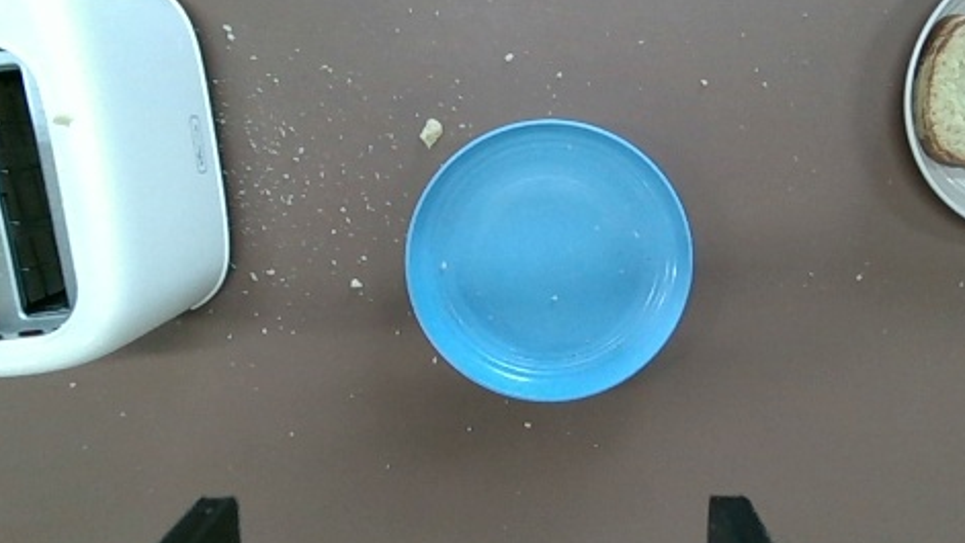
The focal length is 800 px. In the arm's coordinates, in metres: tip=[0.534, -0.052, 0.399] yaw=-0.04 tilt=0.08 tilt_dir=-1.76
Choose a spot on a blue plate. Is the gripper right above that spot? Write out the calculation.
Blue plate: at (548, 259)
Where the gripper would land: (519, 207)
Error right in the image: about 0.020 m
Error up in the image: about -0.037 m
Image right, in the arm's axes = (cos(yaw), sin(yaw)) = (cos(-0.04), sin(-0.04)) = (0.999, -0.040)
Image up, in the arm's axes = (-sin(yaw), cos(yaw)) = (0.040, 0.999)
Move = error right * image right + error up * image up = 0.020 * (0.999, -0.040) + (-0.037) * (0.040, 0.999) = (0.019, -0.038) m
New position = tip + move = (0.534, -0.052) + (0.019, -0.038) = (0.553, -0.090) m
Distance to move = sqrt(0.019^2 + (-0.038)^2) = 0.042 m
Lined up (within 0.02 m)? 0.042 >= 0.02, so no
